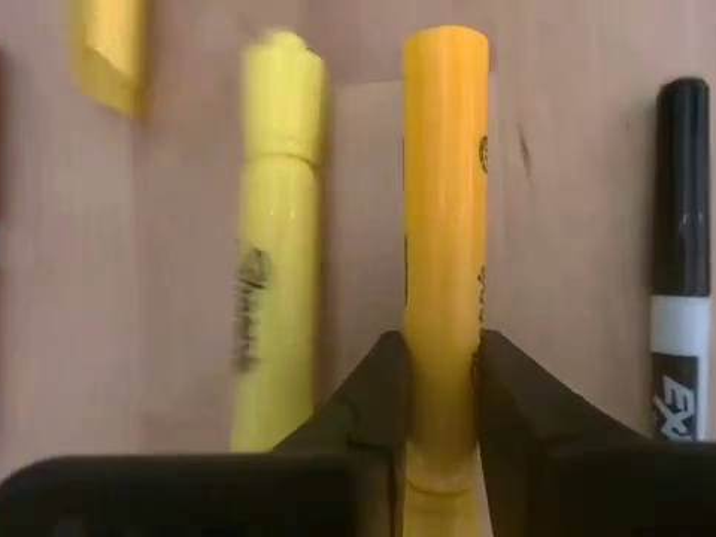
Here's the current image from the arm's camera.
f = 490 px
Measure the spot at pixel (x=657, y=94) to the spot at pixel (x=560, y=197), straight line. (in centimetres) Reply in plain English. Roughly 3 cm in a straight line.
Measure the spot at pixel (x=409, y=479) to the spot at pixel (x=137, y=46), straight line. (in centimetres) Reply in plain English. Roughly 12 cm in a straight line.
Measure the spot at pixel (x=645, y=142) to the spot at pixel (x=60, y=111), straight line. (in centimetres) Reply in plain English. Roughly 14 cm in a straight line.
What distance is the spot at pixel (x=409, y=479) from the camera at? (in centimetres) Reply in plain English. 9 cm.
